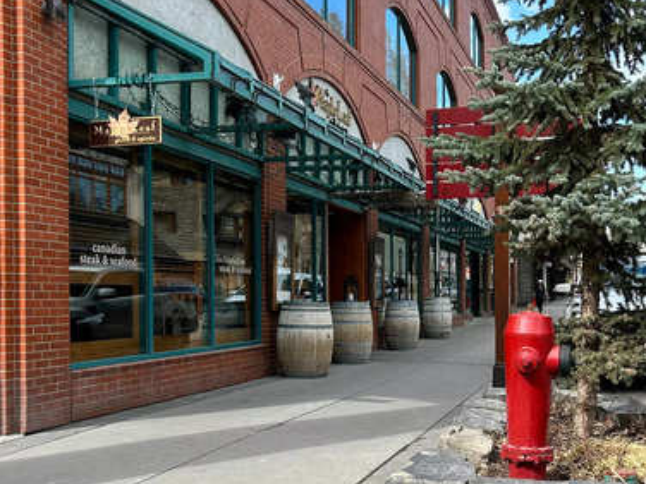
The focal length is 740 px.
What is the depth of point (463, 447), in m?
5.14
